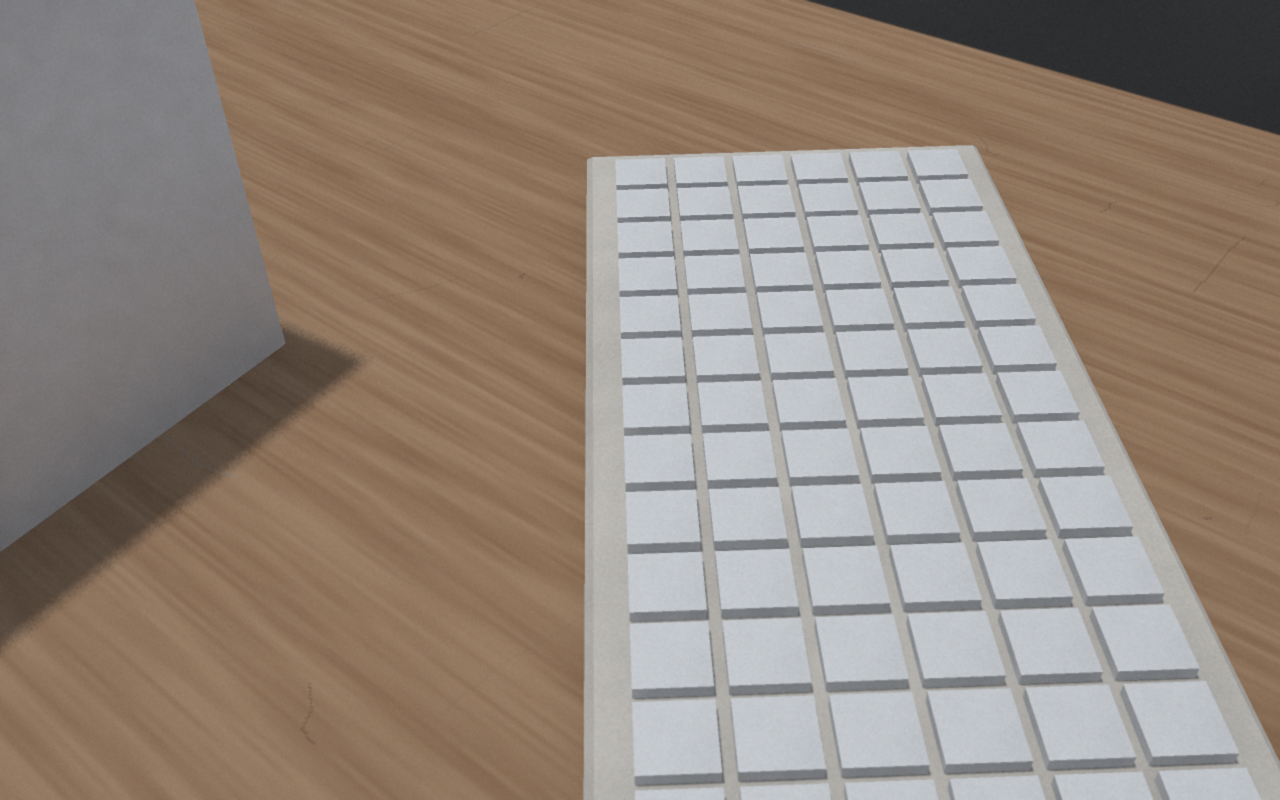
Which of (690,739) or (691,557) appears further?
(691,557)

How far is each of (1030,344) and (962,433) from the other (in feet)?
0.137

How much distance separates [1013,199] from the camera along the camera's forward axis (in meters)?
0.399

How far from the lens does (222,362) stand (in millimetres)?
328

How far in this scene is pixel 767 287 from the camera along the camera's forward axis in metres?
0.336

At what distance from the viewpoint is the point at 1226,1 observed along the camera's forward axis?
101.30 inches

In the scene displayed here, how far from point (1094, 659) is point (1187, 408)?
110mm

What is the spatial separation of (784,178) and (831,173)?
0.60 inches

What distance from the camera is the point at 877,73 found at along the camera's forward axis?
472mm

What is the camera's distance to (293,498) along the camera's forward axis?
29.9cm

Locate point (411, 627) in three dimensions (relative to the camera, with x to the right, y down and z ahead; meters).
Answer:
(-0.051, 0.051, 0.268)

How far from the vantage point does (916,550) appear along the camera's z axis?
0.260m

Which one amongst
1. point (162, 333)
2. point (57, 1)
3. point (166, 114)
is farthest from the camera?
point (162, 333)

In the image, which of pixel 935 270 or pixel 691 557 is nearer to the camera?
pixel 691 557

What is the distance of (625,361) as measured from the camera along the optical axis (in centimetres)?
31.1

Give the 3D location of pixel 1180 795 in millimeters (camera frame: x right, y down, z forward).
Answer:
(96, 70, 214)

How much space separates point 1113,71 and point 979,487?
231.7 cm

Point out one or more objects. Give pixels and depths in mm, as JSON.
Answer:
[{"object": "keyboard", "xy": [869, 507], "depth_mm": 274}]
